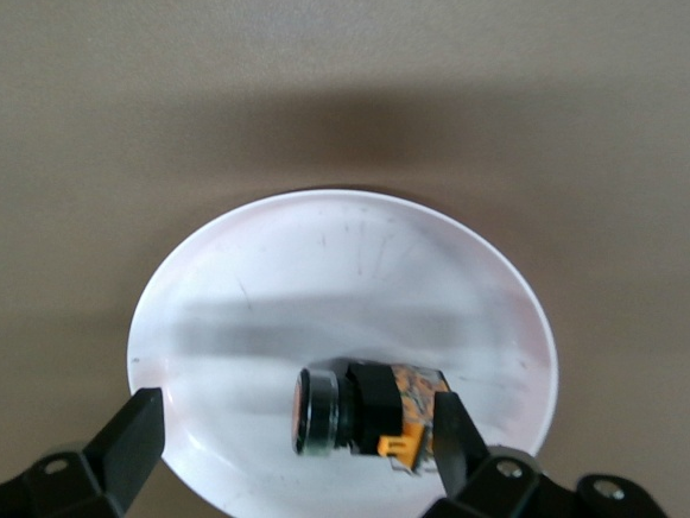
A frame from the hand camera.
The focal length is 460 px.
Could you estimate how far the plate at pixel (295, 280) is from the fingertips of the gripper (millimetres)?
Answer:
54
